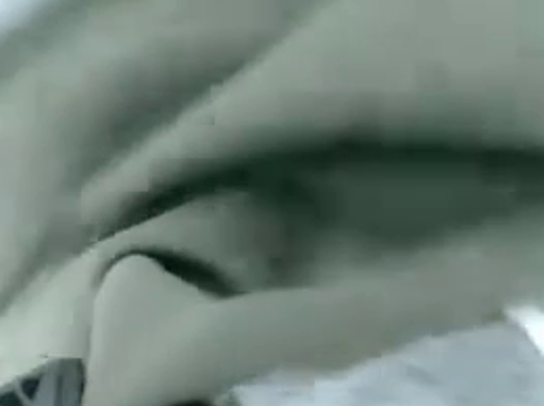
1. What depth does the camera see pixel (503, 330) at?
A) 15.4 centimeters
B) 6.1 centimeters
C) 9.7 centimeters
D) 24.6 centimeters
D) 24.6 centimeters
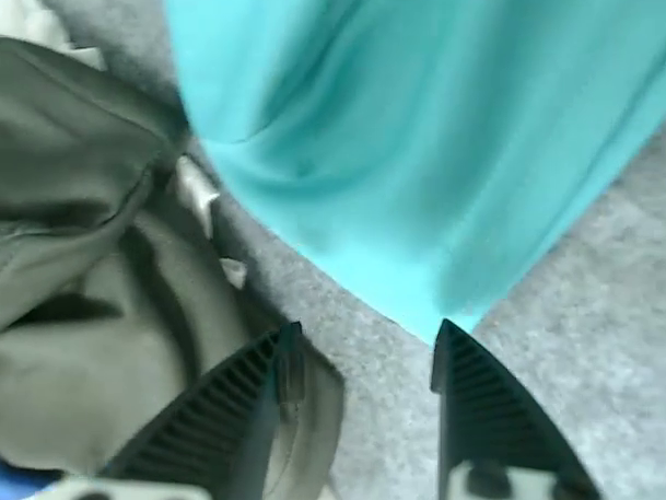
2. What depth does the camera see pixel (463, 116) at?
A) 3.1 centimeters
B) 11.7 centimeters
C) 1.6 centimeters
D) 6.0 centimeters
B) 11.7 centimeters
